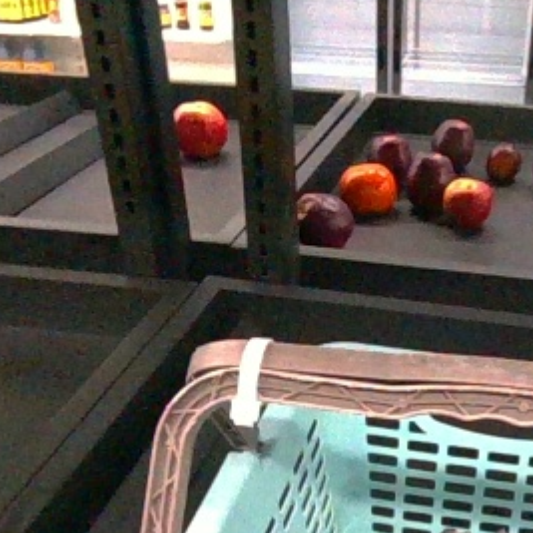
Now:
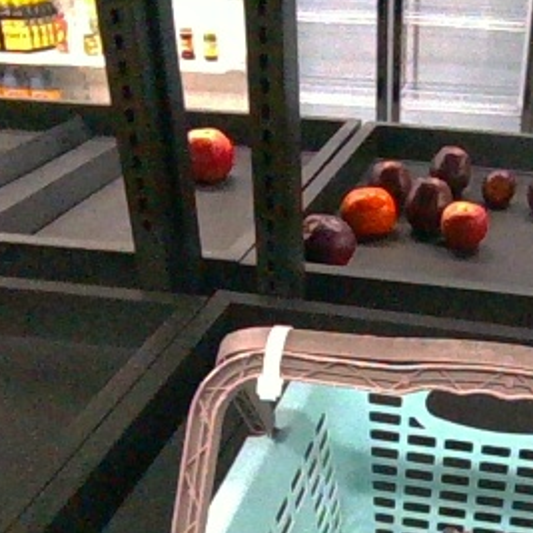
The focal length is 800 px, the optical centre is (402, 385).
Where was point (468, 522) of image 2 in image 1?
[473, 532]
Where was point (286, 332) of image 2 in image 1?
[264, 346]
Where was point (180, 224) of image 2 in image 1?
[166, 205]
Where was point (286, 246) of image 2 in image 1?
[279, 228]
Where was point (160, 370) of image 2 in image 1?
[144, 364]
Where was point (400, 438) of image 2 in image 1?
[399, 444]
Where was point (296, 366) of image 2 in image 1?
[276, 386]
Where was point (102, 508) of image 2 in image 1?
[81, 515]
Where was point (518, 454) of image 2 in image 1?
[527, 461]
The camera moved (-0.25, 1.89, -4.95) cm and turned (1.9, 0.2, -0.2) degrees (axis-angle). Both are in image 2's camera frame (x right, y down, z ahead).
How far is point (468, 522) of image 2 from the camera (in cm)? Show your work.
In image 1: (473, 532)
Lens distortion: small
Corrected for the turn = (473, 532) rotated by (-1.9, -0.2, 0.2) degrees = (470, 560)
Parallax in y = 560 − 522 = 38 px
Pixels from centre = 560 − 385 = 175 px
Depth = (focal length × move down − pixels from centre × move ahead) / parallax = (800 × 1.89 − 175 × (-4.95)) / 38 = (1512 − (-866.25)) / 38 = 2378.25 / 38 = 62.6 cm
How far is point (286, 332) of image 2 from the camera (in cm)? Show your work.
In image 1: (264, 346)
Lens distortion: small
Corrected for the turn = (264, 346) rotated by (-1.9, -0.2, 0.2) degrees = (261, 372)
Parallax in y = 372 − 332 = 40 px
Pixels from centre = 372 − 385 = -13 px
Depth = (focal length × move down − pixels from centre × move ahead) / parallax = (800 × 1.89 − (-13) × (-4.95)) / 40 = (1512 − 64.35) / 40 = 1447.65 / 40 = 36.2 cm
